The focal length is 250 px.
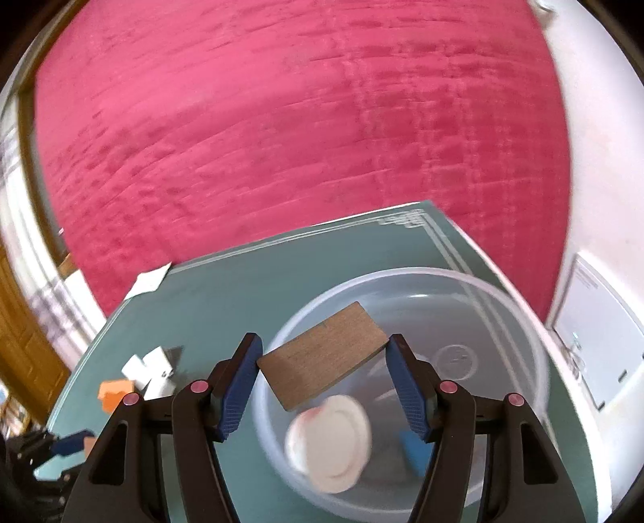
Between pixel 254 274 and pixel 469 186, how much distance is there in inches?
18.60

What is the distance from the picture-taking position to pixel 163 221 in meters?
0.519

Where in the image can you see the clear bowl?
[519,322]

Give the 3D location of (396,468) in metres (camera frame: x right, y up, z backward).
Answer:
(0.050, -0.133, -0.124)

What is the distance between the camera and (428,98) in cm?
36.2

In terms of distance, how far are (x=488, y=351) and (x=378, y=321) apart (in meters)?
0.111

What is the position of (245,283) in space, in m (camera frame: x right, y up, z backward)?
(-0.127, -0.018, -0.391)

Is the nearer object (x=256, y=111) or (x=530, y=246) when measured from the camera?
(x=256, y=111)

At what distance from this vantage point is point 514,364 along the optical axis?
14.5cm

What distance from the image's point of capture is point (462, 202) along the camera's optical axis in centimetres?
46.3

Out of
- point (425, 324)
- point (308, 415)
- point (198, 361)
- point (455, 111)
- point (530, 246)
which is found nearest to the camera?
point (308, 415)

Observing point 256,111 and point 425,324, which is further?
point 256,111

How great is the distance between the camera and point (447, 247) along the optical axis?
0.315 metres

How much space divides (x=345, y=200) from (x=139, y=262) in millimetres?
594

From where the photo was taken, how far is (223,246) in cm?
54.7

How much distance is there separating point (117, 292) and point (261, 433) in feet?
2.708

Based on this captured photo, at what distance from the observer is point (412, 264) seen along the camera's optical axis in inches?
12.12

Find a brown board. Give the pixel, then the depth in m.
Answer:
(324, 356), 0.102 m

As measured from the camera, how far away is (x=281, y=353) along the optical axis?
103 millimetres
